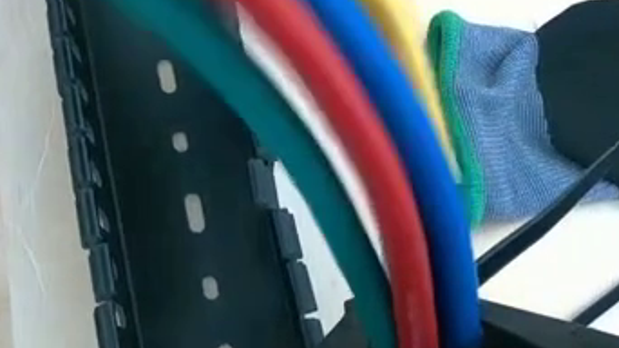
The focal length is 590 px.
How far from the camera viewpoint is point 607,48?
8.43 inches

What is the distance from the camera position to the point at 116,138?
7.77 inches

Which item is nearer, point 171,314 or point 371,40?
point 371,40

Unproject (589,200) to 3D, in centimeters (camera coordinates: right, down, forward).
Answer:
(10.5, 1.0, 21.0)

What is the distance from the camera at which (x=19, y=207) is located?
0.623 ft

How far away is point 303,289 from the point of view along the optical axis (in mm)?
186

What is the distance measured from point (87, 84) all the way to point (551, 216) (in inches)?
6.60

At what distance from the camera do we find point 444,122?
0.658 ft

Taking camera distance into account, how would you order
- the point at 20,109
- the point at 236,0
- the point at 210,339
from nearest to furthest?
the point at 236,0
the point at 210,339
the point at 20,109

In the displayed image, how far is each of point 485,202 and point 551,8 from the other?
100 millimetres

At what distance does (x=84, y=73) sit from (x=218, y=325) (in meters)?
0.095

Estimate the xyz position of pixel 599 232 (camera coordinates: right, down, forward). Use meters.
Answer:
(0.108, 0.022, 0.208)

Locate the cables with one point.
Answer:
(299, 147)

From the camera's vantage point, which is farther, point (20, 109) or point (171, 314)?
point (20, 109)

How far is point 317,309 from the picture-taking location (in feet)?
0.610

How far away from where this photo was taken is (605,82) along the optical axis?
21.3cm

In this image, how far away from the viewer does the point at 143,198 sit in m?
0.192

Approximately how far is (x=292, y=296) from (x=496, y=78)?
0.105 metres
